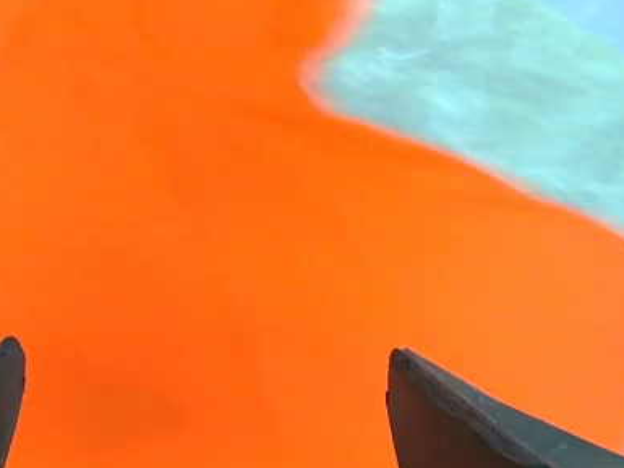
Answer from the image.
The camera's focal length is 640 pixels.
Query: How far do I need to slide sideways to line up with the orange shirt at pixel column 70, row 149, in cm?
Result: left: 7.3
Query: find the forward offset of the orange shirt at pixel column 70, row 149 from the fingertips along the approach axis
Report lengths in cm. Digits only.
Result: 16.6
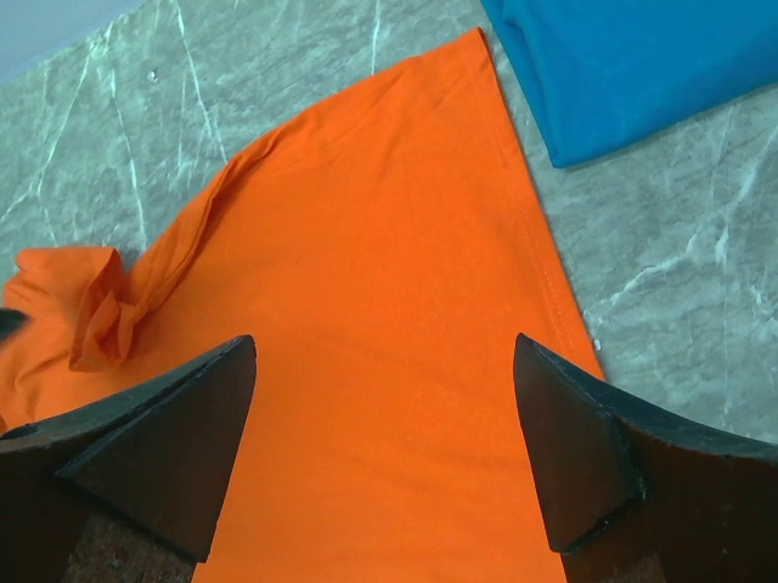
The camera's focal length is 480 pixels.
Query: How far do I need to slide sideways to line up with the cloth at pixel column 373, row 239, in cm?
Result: left: 1.5
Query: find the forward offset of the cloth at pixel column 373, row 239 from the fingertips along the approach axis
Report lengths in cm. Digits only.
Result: 18.0
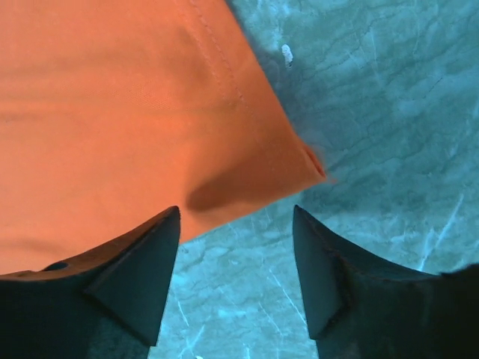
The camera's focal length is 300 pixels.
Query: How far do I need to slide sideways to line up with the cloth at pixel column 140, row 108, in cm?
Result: left: 4.7
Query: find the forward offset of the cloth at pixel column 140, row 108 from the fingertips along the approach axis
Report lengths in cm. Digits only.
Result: 3.7
